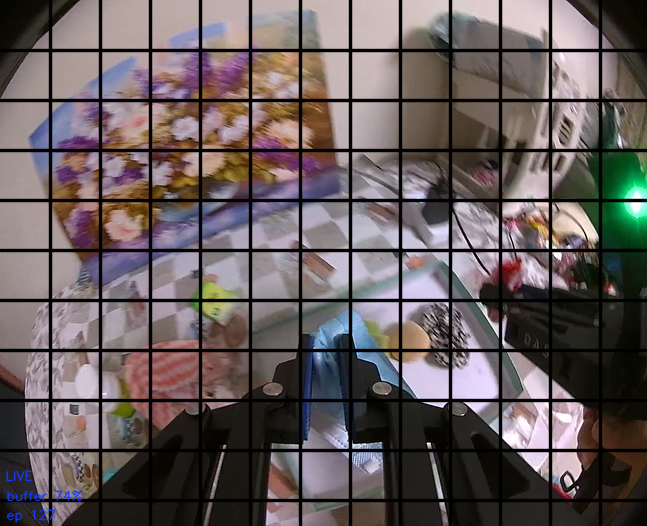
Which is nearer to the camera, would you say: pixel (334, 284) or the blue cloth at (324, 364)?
the blue cloth at (324, 364)
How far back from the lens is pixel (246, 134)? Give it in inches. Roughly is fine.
around 14 inches
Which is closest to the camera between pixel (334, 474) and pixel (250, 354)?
pixel (334, 474)
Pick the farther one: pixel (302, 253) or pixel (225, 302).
pixel (302, 253)
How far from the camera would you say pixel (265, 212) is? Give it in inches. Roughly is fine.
around 18 inches
